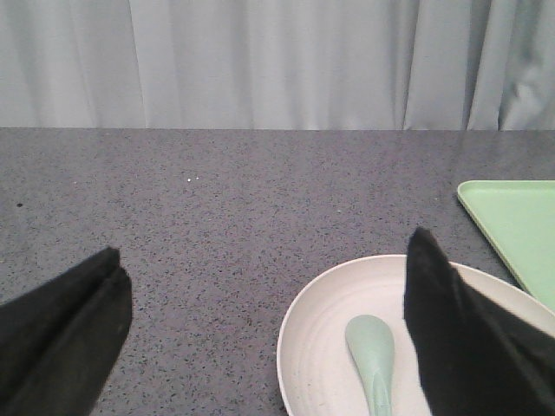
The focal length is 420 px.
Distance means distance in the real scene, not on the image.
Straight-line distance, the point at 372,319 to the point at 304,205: 20 cm.
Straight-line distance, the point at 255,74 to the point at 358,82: 17 cm.
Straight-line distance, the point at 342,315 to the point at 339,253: 9 cm.
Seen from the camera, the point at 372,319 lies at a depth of 34 cm.
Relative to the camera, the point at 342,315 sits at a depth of 36 cm.
